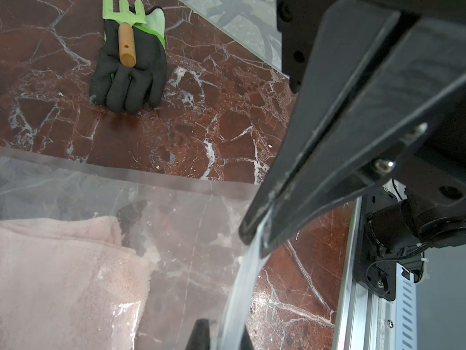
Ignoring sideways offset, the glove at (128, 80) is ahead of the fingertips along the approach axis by 0.314 meters.
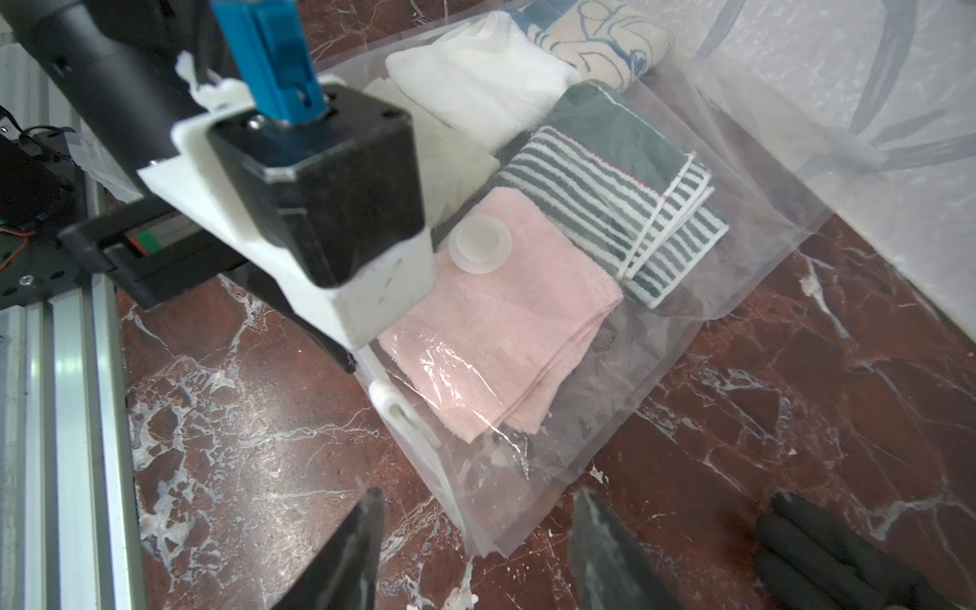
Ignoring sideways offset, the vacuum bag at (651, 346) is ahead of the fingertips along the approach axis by 0.204 meters.
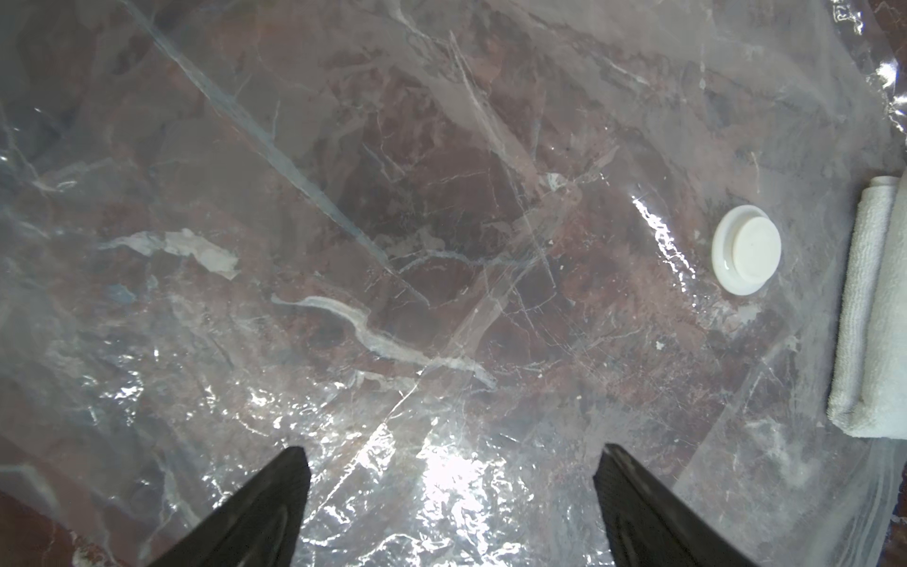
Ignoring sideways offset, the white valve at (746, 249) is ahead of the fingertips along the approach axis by 0.123 meters.
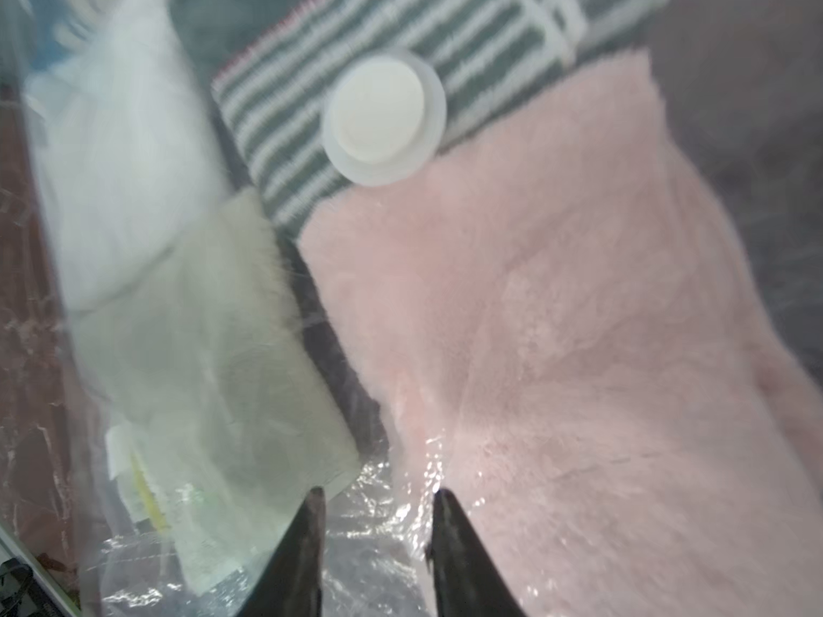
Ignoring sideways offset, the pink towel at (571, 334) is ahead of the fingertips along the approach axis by 0.049 meters.
